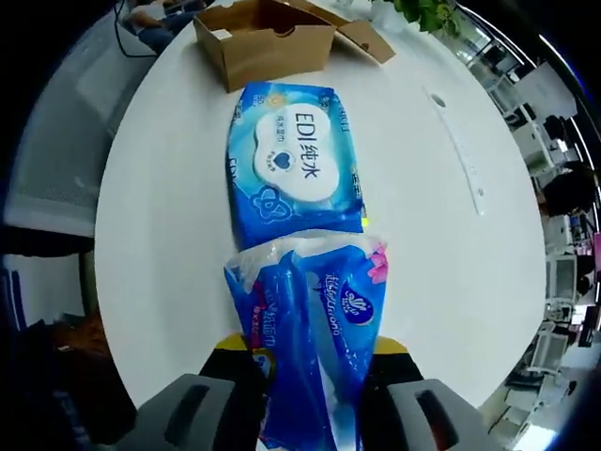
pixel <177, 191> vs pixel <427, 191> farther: Pixel <427, 191>
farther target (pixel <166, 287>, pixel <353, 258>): Pixel <166, 287>
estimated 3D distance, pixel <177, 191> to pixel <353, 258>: 7.5 inches
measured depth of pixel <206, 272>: 6.5 inches
